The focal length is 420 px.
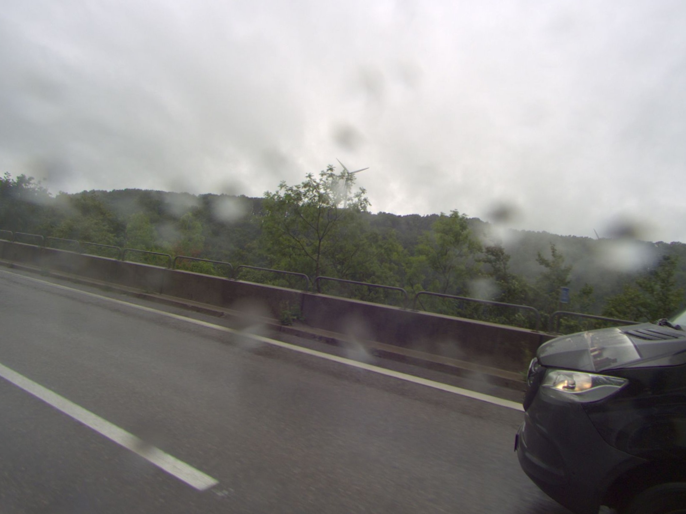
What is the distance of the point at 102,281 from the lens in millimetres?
13736

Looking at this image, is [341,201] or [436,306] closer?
[341,201]

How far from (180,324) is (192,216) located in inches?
1110

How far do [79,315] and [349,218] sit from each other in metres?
9.39

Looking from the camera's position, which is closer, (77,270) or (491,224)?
(491,224)

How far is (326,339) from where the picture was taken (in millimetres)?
8350

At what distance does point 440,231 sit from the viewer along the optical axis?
684 inches

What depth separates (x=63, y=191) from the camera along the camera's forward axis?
35.8 m

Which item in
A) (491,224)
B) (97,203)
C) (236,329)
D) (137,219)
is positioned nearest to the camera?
(236,329)

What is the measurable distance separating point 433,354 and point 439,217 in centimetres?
1153

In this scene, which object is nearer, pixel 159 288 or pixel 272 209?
pixel 159 288

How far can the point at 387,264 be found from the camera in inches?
794

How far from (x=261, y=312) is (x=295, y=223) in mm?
6690

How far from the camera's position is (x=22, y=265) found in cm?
1536

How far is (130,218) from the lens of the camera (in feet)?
110

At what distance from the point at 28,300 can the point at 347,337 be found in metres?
6.64

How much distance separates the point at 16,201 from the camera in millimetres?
29565

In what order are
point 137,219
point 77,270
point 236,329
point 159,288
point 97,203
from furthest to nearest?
point 97,203 → point 137,219 → point 77,270 → point 159,288 → point 236,329

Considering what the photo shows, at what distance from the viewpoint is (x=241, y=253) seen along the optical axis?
2715 cm

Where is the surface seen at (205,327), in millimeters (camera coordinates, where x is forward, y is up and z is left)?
(8648, -1368, 2775)

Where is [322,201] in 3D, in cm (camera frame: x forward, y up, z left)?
(1535, 192, 73)

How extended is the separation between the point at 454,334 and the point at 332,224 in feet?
30.6

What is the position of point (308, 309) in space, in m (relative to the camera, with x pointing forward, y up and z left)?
(9.44, -1.12, 0.77)
